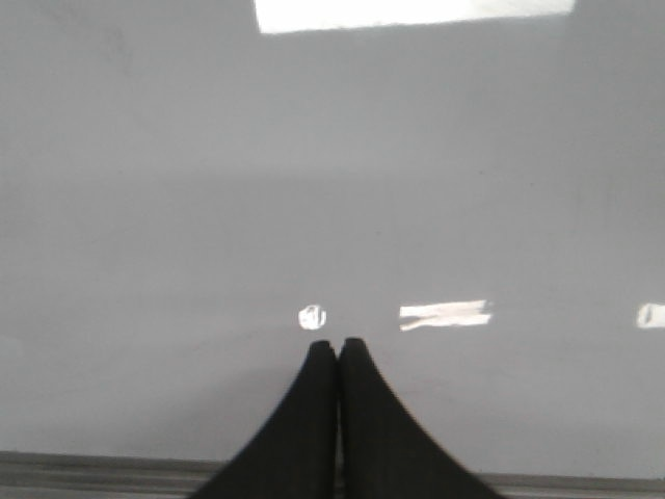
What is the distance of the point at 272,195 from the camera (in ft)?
0.48

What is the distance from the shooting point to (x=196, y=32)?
0.491ft

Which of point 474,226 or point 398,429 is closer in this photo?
point 398,429

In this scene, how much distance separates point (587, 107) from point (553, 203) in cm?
2.8

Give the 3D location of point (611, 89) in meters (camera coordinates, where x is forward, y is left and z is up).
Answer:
(0.143, -0.076, 0.041)

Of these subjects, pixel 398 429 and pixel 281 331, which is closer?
pixel 398 429

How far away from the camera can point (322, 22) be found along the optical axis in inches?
5.81

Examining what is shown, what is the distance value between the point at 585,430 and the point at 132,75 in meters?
0.16

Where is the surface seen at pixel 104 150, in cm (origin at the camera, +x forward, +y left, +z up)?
(15.1, 6.8, 2.6)

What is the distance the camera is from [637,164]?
5.59 inches

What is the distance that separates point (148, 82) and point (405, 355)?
10.9 centimetres

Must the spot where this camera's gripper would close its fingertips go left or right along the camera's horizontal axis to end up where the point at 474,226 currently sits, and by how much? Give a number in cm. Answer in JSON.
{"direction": "right", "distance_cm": 3.8}

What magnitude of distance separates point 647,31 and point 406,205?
0.08 metres

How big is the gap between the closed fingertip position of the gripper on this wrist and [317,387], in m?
0.03

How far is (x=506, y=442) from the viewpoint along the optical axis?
0.464ft

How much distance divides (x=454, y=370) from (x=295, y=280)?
0.05 meters

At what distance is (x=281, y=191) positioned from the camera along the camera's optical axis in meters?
0.15

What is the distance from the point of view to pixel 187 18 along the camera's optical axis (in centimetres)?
15.0

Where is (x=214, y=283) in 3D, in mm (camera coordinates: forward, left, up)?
(148, 35, -13)

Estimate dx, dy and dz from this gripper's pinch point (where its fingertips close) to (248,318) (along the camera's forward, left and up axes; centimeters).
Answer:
(2.9, 2.6, 0.9)

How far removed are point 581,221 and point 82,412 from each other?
151mm

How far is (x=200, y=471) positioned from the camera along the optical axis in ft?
0.47

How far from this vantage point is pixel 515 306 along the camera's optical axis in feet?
0.47

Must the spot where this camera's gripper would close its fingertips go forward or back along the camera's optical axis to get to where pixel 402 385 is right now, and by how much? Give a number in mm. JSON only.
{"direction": "forward", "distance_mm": 27}

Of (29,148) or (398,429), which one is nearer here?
(398,429)
